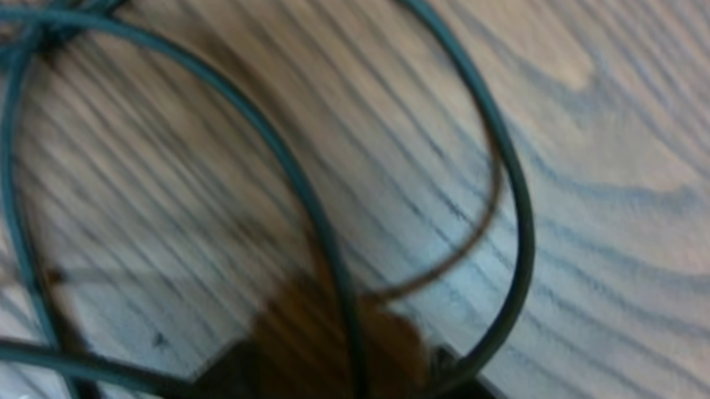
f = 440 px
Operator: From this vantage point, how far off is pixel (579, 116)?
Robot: 10.4 centimeters
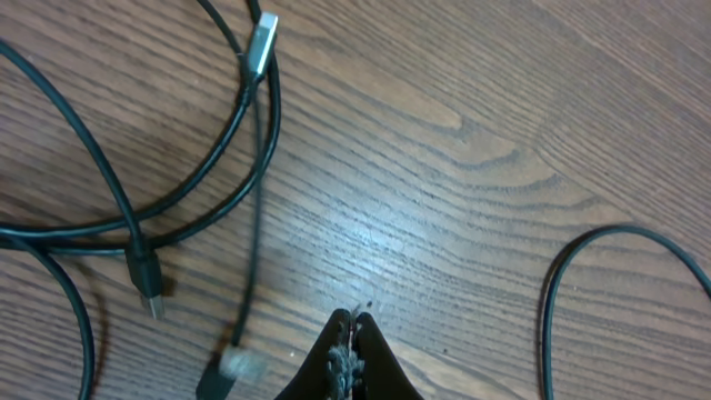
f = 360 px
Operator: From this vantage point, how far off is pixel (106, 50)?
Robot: 15.5 centimeters
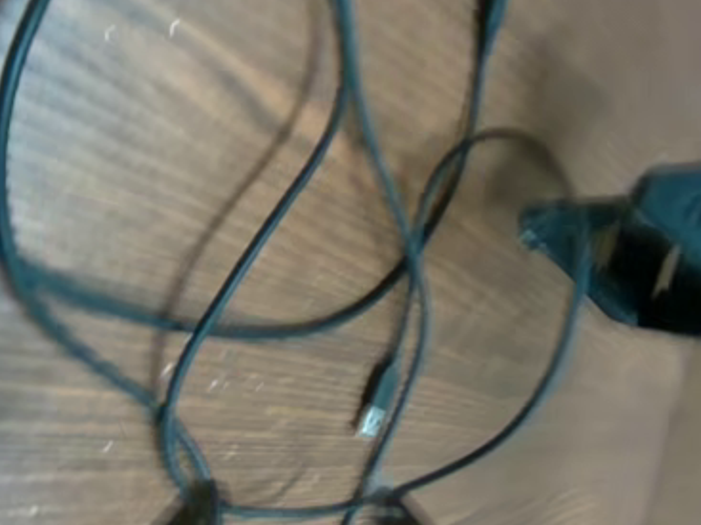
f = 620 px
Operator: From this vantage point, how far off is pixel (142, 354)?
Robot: 17.0 centimeters
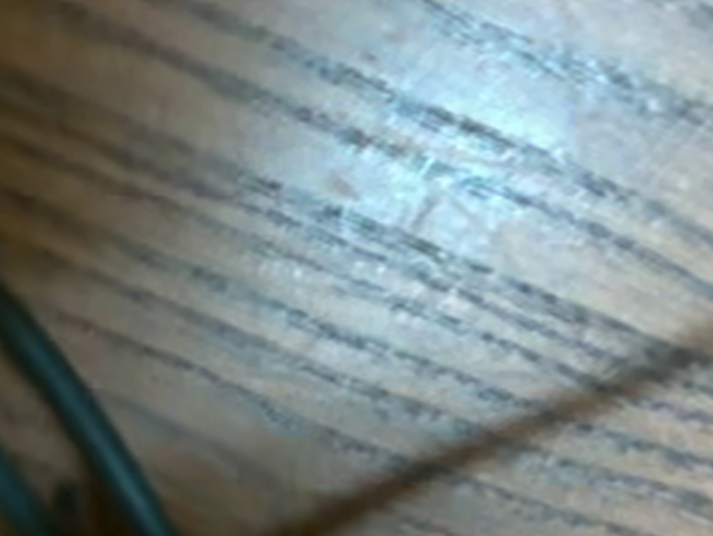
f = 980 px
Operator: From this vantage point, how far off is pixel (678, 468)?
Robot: 10.1 centimeters
